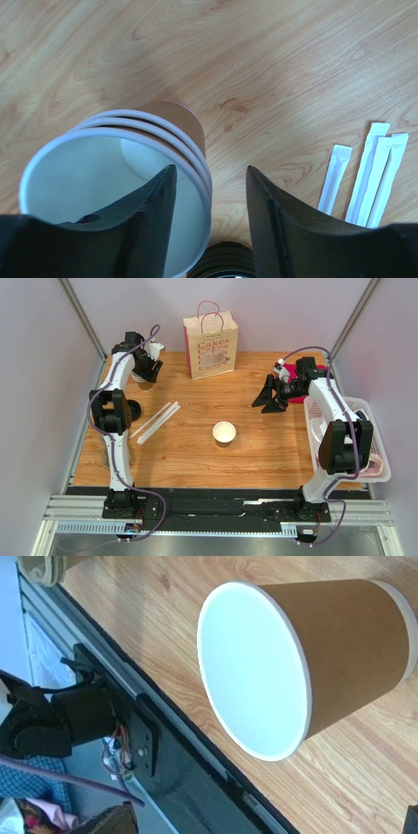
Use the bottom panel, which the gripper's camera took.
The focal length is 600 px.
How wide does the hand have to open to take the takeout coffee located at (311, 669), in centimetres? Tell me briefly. 7.4 cm wide.
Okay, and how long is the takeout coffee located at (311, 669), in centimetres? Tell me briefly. around 11.4 cm
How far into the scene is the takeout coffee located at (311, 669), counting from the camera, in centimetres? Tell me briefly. Looks like 25.7 cm.
